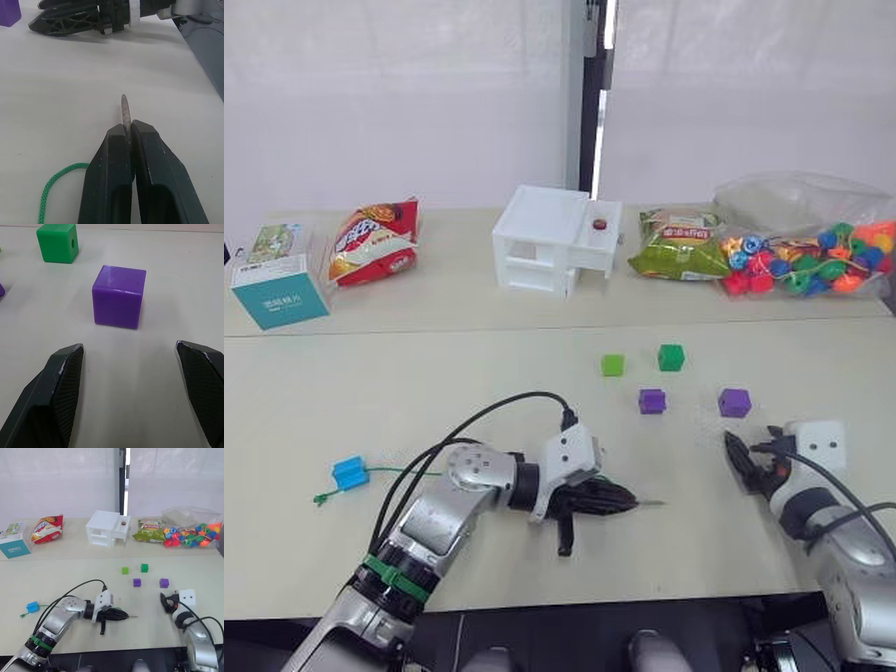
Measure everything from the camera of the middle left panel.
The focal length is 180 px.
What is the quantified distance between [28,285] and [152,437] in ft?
0.466

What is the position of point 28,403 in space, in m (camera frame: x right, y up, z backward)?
(-0.028, -0.023, -0.061)

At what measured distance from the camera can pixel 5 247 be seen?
0.202 meters

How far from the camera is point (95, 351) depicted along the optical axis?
4.21 inches

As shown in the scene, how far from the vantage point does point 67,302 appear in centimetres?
13.6

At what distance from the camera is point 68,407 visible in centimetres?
7.7

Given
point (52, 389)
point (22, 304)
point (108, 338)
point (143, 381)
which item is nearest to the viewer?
point (52, 389)

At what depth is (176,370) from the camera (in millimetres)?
97

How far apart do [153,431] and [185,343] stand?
49 millimetres

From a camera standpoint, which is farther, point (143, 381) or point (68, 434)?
point (143, 381)

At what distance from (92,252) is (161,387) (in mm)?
159

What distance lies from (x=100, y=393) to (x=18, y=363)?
0.161ft

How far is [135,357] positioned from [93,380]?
0.027 metres

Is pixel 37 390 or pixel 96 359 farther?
pixel 96 359

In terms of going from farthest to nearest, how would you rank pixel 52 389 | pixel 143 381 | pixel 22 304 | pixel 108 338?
pixel 22 304 > pixel 108 338 > pixel 143 381 > pixel 52 389

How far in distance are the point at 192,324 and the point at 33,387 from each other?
10.1 centimetres

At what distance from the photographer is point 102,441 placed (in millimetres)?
75

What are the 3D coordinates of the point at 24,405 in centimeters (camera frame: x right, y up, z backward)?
(-2.9, -2.3, -6.1)

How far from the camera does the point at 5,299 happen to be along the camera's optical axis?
5.49 inches

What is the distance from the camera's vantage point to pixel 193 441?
7.4 cm

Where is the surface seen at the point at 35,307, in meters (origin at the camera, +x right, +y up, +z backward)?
(-0.056, 0.021, -0.132)

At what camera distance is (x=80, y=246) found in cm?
20.2

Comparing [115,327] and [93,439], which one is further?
[115,327]
